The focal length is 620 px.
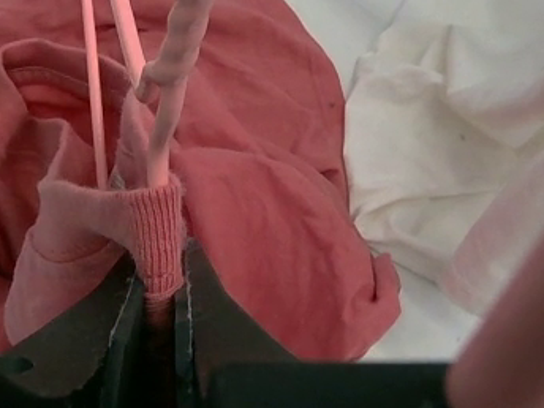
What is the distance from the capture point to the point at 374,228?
0.434 metres

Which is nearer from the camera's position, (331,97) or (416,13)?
(331,97)

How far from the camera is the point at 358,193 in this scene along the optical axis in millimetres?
442

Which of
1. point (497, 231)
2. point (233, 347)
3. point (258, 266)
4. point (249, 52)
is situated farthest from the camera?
point (249, 52)

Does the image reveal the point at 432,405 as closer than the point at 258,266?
Yes

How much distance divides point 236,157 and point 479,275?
0.161 m

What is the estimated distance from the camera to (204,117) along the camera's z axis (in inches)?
16.79

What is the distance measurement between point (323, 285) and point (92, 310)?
28.8 centimetres

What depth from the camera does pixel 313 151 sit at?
45.0 cm

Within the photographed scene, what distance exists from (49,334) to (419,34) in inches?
18.78

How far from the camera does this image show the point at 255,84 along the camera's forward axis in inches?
18.33

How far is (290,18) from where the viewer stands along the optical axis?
19.82 inches

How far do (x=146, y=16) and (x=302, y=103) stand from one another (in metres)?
0.137

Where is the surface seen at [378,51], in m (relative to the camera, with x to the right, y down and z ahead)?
(0.084, -0.122, 0.504)

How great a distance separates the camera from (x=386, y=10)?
0.538 meters

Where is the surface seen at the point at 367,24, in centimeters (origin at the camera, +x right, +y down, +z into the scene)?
(7.9, -15.1, 52.8)

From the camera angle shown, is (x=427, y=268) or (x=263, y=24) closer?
(x=427, y=268)

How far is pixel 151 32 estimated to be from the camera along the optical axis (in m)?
0.464

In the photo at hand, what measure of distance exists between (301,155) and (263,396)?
16.36 inches

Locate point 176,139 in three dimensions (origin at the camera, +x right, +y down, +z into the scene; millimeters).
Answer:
(-65, -44, 417)

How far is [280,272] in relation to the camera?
1.253 ft

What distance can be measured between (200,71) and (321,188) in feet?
0.414

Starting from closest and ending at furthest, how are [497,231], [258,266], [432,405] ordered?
[432,405]
[497,231]
[258,266]
